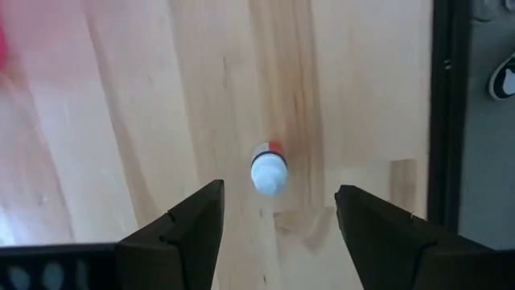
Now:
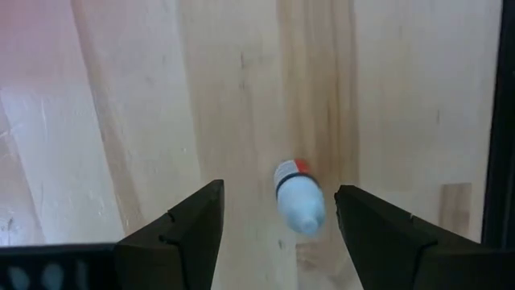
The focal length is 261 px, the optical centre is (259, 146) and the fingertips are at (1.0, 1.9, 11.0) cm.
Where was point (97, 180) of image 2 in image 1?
[110, 161]
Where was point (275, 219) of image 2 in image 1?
[254, 191]
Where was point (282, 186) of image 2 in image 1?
[255, 162]
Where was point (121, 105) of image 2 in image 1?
[127, 101]
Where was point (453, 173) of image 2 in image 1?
[399, 151]
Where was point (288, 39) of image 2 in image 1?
[260, 40]
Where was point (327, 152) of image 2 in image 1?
[296, 135]
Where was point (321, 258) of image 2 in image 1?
[294, 223]
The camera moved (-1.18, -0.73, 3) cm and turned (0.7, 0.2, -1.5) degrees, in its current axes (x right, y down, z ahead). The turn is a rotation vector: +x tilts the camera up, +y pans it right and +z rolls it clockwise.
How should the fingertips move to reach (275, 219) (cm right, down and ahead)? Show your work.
In image 1: (254, 191)
Lens distortion: small
With the camera's turn undone = (254, 191) rotated by (-0.7, -0.2, 1.5) degrees = (252, 194)
Parallax in y = 194 - 219 = -25 px
Pixels from centre = 194 - 146 = 48 px
Depth = (focal length · move down - pixels from centre · move ahead) / parallax = (261 · (-0.73) - 48 · 3) / (-25) = (-190.53 - 144) / (-25) = -334.53 / (-25) = 13.4 cm
Right of the camera = (x - centre x) · depth / focal length = (275 - 259) · 13.4 / 261 = 0.8 cm
Down from the camera = (y - centre y) · depth / focal length = (219 - 146) · 13.4 / 261 = 3.7 cm
From the fingertips = (right, down, depth) - fingertips = (0.8, 3.7, 13.4) - (1.0, 1.9, 11.0) = (-0.2, 1.8, 2.4) cm
If I closed now, would that point be between the fingertips? no
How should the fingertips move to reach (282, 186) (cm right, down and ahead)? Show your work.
In image 1: (255, 162)
Lens distortion: small
With the camera's turn undone = (255, 162) rotated by (-0.7, -0.2, 1.5) degrees = (254, 165)
Parallax in x = 254 - 282 = -28 px
Pixels from centre = 254 - 259 = -5 px
Depth = (focal length · move right - pixels from centre · move ahead) / parallax = (261 · (-1.18) - (-5) · 3) / (-28) = (-307.98 - (-15)) / (-28) = -292.98 / (-28) = 10.5 cm
Right of the camera = (x - centre x) · depth / focal length = (282 - 259) · 10.5 / 261 = 0.9 cm
Down from the camera = (y - centre y) · depth / focal length = (186 - 146) · 10.5 / 261 = 1.6 cm
From the fingertips = (right, down, depth) - fingertips = (0.9, 1.6, 10.5) - (1.0, 1.9, 11.0) = (-0.1, -0.3, -0.5) cm
If I closed now, would that point be between the fingertips? yes
